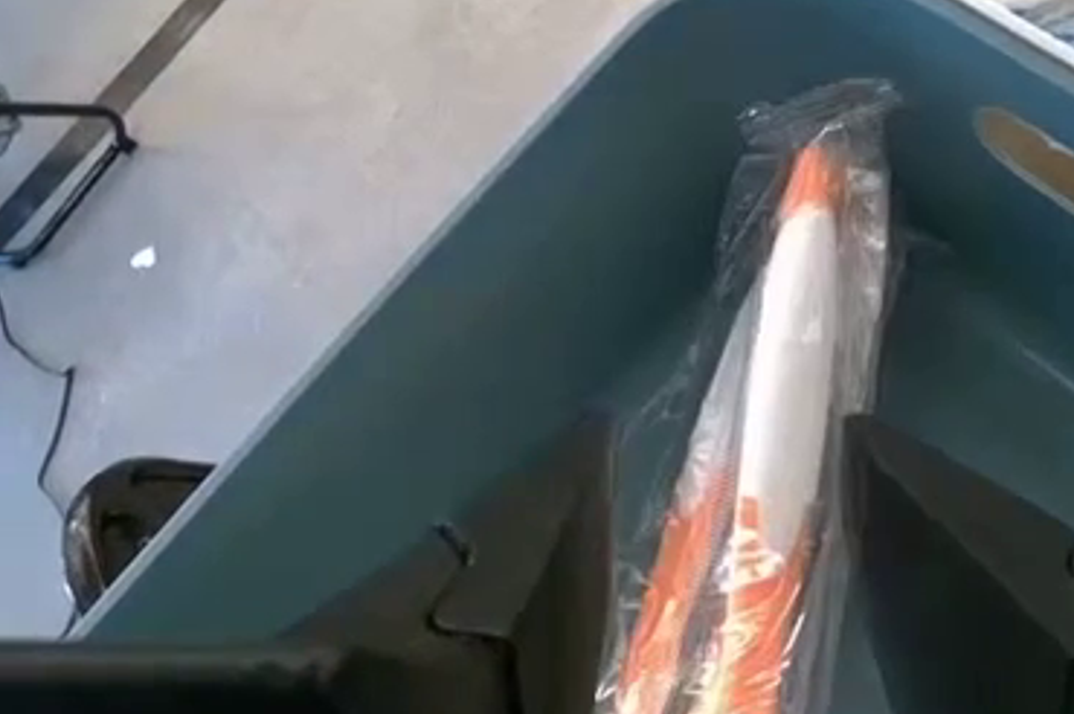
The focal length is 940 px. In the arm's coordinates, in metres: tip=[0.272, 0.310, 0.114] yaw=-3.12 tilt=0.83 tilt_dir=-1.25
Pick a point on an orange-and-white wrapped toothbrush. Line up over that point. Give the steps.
Orange-and-white wrapped toothbrush: at (773, 404)
Where the gripper would land: (811, 551)
Offset right in the picture ≈ -0.003 m
Offset up in the picture ≈ 0.024 m
Picture right, in the arm's axes = (cos(yaw), sin(yaw)) = (cos(-3.12), sin(-3.12)) = (-1.000, -0.022)
Picture up, in the arm's axes = (-sin(yaw), cos(yaw)) = (0.022, -1.000)
Move = offset right * picture right + offset up * picture up = -0.003 * (-1.000, -0.022) + 0.024 * (0.022, -1.000) = (0.004, -0.024) m
Goal = tip + move = (0.272, 0.310) + (0.004, -0.024) = (0.276, 0.286) m
Distance to move = sqrt(0.004^2 + (-0.024)^2) = 0.024 m
Lined up already (within 0.02 m)? 0.024 >= 0.02, so no
